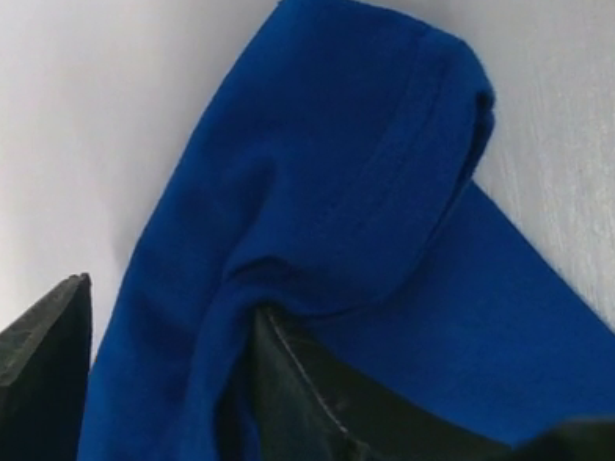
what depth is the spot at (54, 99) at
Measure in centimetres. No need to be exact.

Roughly 16 cm

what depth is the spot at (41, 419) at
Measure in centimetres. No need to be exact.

Roughly 8 cm

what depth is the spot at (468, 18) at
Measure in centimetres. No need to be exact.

Roughly 13 cm

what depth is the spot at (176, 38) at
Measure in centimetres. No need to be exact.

Roughly 15 cm

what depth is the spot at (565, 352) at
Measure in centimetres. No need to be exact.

Roughly 14 cm

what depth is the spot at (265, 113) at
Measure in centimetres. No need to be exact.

Roughly 14 cm

